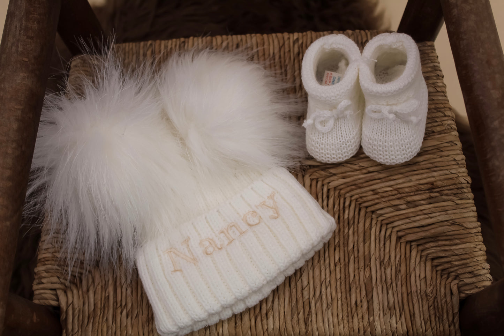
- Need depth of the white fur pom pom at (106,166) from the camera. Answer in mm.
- ~318 millimeters.
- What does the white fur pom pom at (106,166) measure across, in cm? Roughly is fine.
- ~13 centimeters.
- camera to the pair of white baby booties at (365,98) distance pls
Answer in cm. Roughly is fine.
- ~35 centimeters.
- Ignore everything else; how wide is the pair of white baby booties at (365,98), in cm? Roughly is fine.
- ~9 centimeters.
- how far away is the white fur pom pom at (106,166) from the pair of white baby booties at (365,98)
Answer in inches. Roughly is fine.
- ~7 inches.
